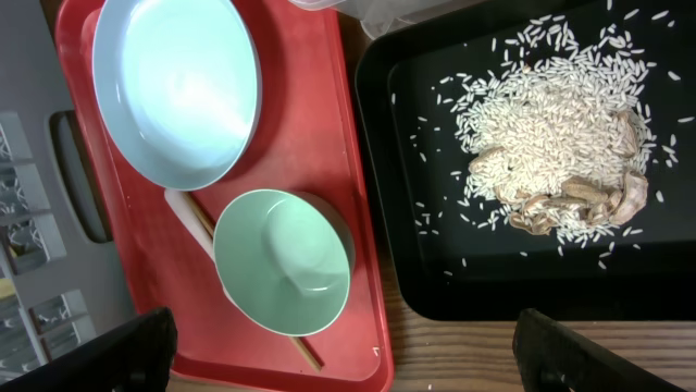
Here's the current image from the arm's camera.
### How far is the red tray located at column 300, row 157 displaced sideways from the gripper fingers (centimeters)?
Left by 3.8 cm.

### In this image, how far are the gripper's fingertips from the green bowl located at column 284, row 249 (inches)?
9.0 in.

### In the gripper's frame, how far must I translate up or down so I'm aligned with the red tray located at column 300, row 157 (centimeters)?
Down by 2.2 cm.

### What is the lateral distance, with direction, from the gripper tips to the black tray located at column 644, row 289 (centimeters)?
Right by 18.2 cm.

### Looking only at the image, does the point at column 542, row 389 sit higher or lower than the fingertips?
Lower.

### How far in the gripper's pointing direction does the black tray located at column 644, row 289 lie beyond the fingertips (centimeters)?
10.0 cm.

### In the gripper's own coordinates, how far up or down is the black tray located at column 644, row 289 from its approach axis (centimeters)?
Down by 6.9 cm.

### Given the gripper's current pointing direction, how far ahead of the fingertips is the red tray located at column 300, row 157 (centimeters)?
20.6 cm.

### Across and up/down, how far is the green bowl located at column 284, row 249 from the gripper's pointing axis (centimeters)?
Left by 5.5 cm, then down by 10.4 cm.

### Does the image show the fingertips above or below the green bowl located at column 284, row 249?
Below.

